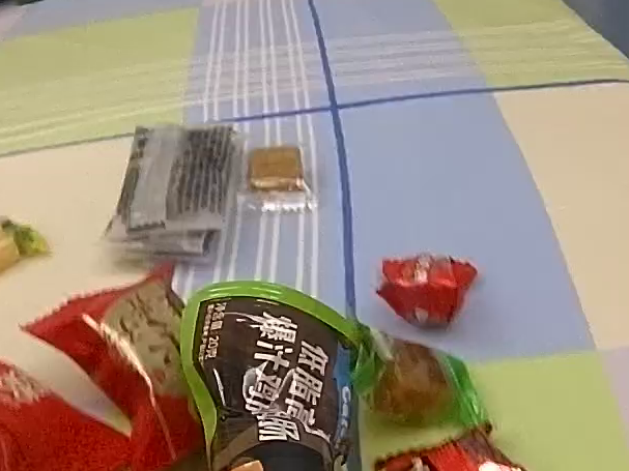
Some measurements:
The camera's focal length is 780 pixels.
In a depth map coloured red for near and blue for far, would the green-wrapped sweet be redder than the biscuit?
Answer: Yes.
Scanning the photo from top to bottom, which of the small red candy at (428, 291) or the long green-edged snack pack would you reach last?
Answer: The long green-edged snack pack.
Which of the small red candy at (428, 291) or the long green-edged snack pack would a right-to-left scan of the image pass over second?
Answer: The long green-edged snack pack.
In the camera view, does sliding the small red candy at (428, 291) away from the long green-edged snack pack mean moving it right or left?
Answer: Right.
Treating the picture as a map oriented with north at the top, which is further south: the biscuit or the small red candy at (428, 291)?
Answer: The small red candy.
Relative to the green-wrapped sweet, is the camera's pointing error a rightward one?
Answer: No.
